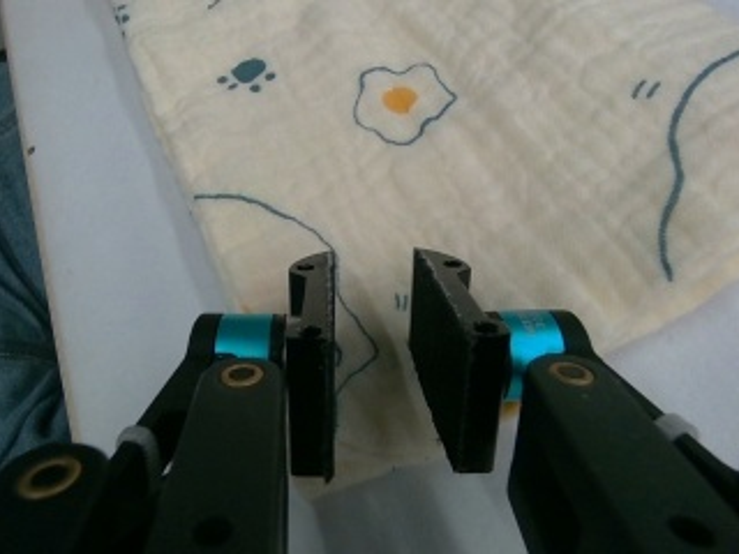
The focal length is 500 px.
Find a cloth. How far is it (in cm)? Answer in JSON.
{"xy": [553, 139], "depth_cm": 12.8}
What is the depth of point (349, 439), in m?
0.10
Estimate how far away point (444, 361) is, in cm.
7.9
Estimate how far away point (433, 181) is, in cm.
12.8
